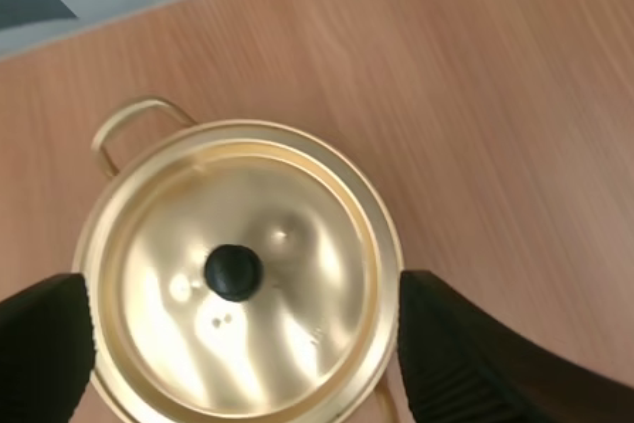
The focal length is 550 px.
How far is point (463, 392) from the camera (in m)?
0.08
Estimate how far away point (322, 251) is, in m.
0.29
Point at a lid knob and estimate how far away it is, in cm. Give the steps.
Pixel: (231, 266)
Edges: (213, 250), (254, 292)
Apparent span = √((254 − 213)² + (292 − 250)²) = 59 px
Actual span ≈ 2.8 cm
Distance from the camera = focal length × actual span / apparent span = 550 × 2.8 / 59 = 26.1 cm
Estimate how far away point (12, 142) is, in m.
0.39
